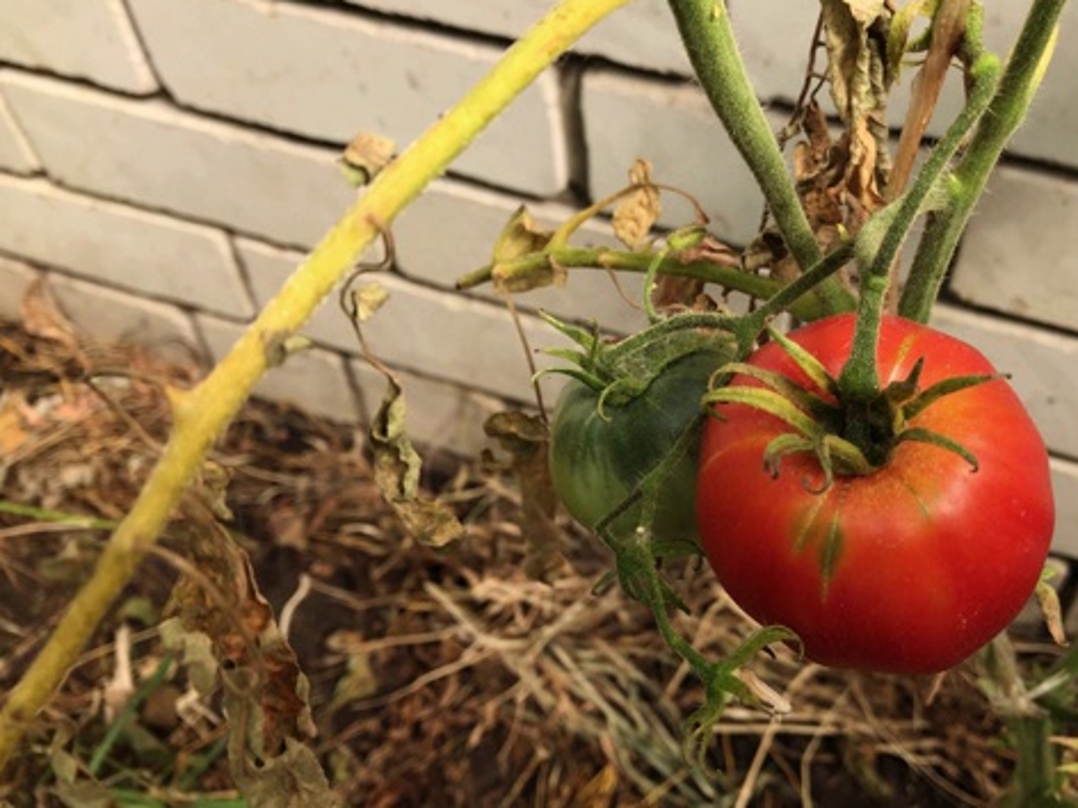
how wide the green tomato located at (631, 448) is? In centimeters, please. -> 5.9 cm
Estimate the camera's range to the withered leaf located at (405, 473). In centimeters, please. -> 49.0 cm
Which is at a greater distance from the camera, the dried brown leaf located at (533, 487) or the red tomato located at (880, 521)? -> the dried brown leaf
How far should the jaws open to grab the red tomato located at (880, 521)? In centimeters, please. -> 8.5 cm
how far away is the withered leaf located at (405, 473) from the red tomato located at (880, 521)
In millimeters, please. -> 129 mm
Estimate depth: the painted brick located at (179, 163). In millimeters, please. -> 872 mm
